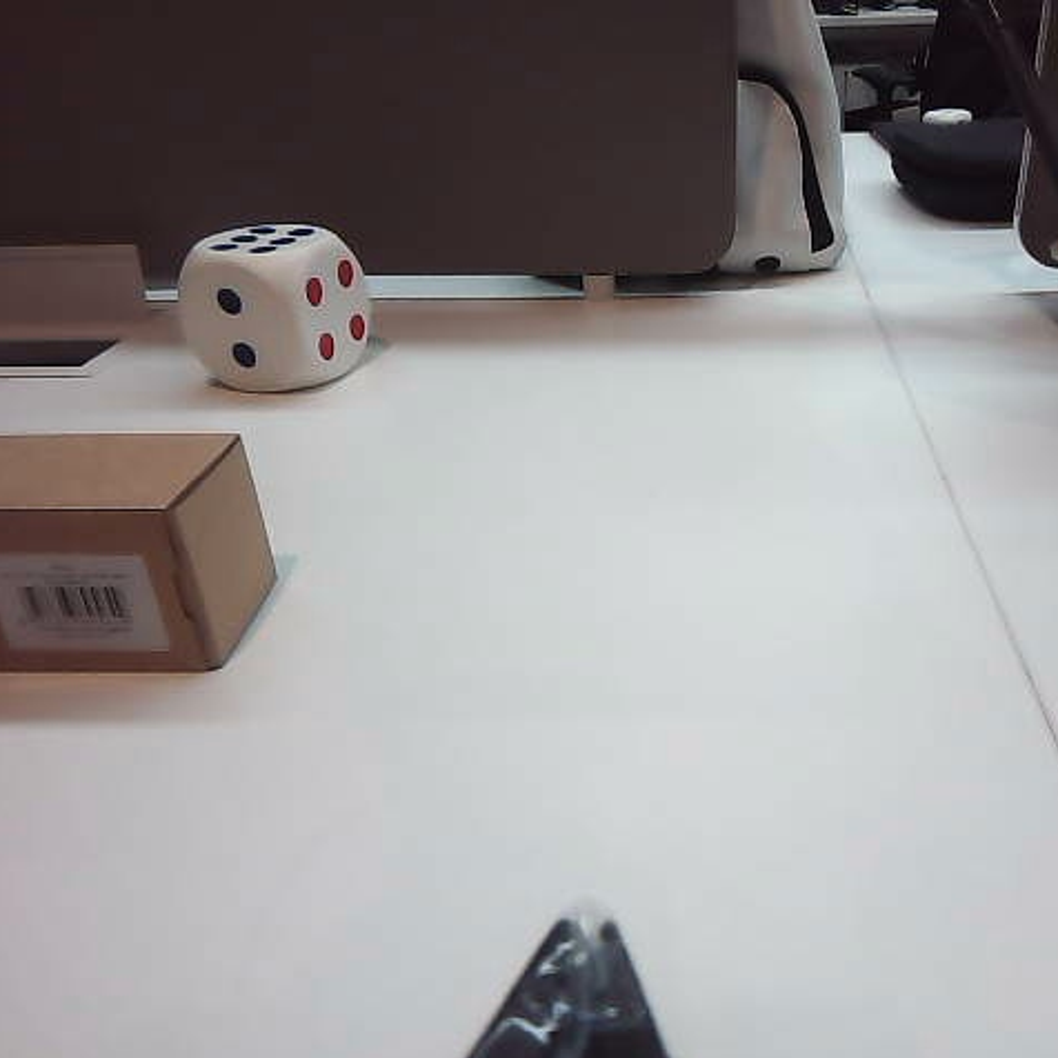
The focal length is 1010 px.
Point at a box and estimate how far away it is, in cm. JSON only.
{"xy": [112, 550], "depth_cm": 34.6}
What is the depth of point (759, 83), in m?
0.728
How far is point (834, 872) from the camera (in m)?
0.285
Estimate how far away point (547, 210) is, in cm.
71.2
